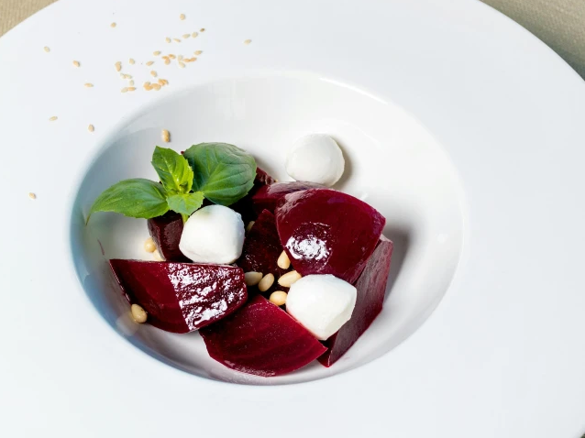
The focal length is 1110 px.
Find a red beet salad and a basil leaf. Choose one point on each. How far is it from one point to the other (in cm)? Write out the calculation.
Red beet salad: at (253, 255), depth ≈ 42.4 cm
Basil leaf: at (132, 199), depth ≈ 40.9 cm
Gap in the image plane ≈ 4.9 cm
Depth gap = 42.4 - 40.9 = 1.5 cm
Straight-line distance = sqrt(gap in the image plane^2 + depth gap^2) = sqrt(4.9^2 + 1.5^2) = 5.1 cm
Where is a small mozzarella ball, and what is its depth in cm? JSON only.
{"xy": [321, 303], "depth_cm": 38.9}
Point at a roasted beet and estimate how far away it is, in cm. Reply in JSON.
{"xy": [182, 291], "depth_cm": 40.8}
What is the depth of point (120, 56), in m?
0.460
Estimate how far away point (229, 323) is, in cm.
40.7
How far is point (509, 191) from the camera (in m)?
0.412
